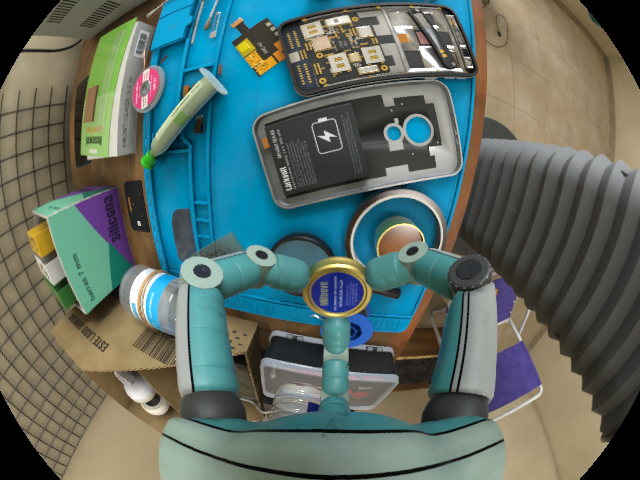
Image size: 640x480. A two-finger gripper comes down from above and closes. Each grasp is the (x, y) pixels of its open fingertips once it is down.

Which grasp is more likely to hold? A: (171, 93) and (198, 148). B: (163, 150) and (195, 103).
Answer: A

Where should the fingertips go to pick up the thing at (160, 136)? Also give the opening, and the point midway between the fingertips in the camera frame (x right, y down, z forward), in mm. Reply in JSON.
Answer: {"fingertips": [[171, 109], [188, 140]], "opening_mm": 38, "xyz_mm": [-121, -99, 136]}

